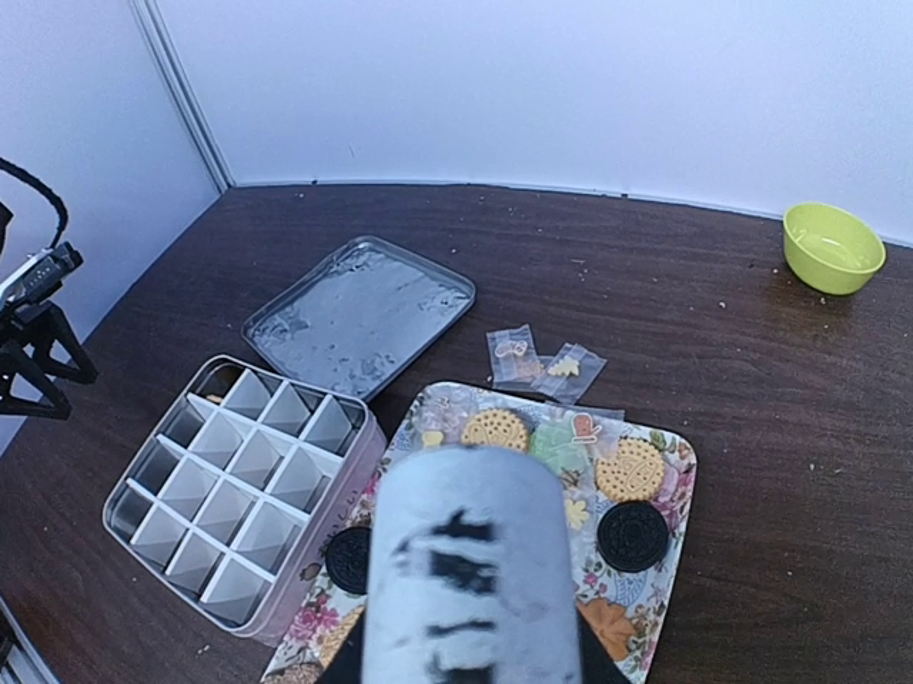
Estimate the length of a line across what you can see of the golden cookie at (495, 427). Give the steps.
Actual span ≈ 4.3 cm
Edge pixels: (469, 424), (528, 432)
Span in pixels = √((528 - 469)² + (432 - 424)²) = 60 px
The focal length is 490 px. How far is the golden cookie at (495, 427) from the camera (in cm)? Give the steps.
Distance from the camera = focal length × actual span / span in pixels = 490 × 4.3 / 60 = 35.1 cm
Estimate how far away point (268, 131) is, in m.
0.686
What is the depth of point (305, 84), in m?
0.600
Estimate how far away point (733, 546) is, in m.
0.262
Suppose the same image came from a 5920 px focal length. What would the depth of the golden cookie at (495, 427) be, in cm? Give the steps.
Distance from the camera = focal length × actual span / span in pixels = 5920 × 4.3 / 60 = 424.3 cm
